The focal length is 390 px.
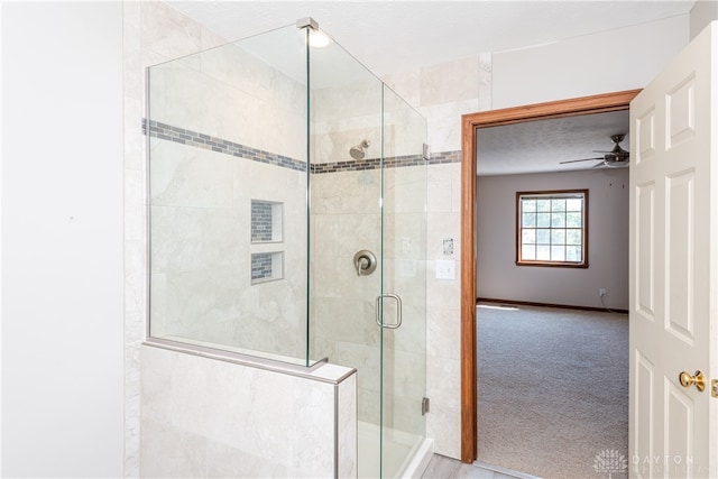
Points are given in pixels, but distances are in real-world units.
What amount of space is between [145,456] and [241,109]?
5.31ft

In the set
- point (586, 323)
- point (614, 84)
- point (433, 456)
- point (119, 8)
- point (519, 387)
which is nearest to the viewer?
point (119, 8)

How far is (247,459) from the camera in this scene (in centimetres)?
153

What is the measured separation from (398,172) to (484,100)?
699 millimetres

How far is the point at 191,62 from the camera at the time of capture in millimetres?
1762

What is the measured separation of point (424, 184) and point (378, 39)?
87 cm

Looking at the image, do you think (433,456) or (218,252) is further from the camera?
(433,456)

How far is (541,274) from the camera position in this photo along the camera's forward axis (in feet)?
23.6

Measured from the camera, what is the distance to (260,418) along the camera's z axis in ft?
4.88

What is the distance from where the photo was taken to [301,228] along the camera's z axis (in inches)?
62.4

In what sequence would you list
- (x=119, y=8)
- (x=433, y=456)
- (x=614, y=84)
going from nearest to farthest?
(x=119, y=8)
(x=614, y=84)
(x=433, y=456)

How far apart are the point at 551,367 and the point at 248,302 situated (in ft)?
11.7

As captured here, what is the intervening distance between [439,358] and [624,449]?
1353mm

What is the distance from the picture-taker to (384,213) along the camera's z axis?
2051mm

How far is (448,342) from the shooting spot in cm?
243

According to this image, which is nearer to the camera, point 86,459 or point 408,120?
point 86,459

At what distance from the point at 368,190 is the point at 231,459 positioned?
4.34 ft

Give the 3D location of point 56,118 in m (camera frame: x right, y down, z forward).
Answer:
(-1.09, -0.44, 1.41)

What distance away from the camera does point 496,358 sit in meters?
4.37

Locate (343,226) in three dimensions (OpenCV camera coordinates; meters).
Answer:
(-0.07, -0.06, 1.87)

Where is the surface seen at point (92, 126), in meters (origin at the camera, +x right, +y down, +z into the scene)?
(-1.04, -0.44, 1.52)

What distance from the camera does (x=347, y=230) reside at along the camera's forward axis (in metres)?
1.90

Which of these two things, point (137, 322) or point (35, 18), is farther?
point (137, 322)
